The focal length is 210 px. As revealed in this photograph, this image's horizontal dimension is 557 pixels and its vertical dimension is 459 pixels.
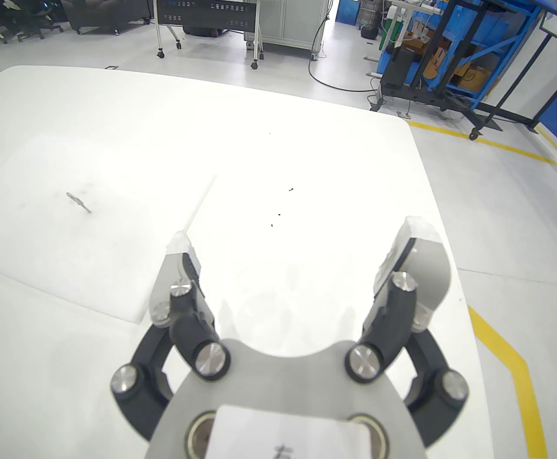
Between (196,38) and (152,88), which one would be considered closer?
(152,88)

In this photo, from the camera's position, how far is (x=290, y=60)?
7.993 feet

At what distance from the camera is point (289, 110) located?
407mm

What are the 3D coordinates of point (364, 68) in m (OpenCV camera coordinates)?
(1.047, -1.910, 2.633)

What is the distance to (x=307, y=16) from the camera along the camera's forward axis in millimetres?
2370

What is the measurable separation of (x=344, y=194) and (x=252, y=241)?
0.485 feet

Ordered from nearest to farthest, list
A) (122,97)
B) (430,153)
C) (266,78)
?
1. (122,97)
2. (430,153)
3. (266,78)

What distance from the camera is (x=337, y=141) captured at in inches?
14.37

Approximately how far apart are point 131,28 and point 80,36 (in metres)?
0.628

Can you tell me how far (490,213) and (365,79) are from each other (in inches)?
77.01

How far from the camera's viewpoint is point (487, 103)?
7.403 feet

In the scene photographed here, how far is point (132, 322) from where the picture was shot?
0.175 m

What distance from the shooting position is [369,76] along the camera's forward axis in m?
2.489

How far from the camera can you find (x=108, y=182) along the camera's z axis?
0.840 feet

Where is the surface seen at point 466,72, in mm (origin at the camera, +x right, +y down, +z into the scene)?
(2020, -1596, 2169)

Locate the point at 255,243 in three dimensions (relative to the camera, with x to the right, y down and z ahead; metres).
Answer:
(-0.030, 0.029, 0.235)

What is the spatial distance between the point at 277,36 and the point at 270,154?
3067 mm

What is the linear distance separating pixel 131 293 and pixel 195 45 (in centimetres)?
314.6

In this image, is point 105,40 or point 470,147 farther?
point 105,40

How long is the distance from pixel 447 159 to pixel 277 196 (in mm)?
1929

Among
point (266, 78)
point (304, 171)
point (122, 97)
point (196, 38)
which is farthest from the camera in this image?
point (196, 38)

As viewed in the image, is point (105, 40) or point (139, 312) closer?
point (139, 312)

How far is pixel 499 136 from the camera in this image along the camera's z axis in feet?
6.439
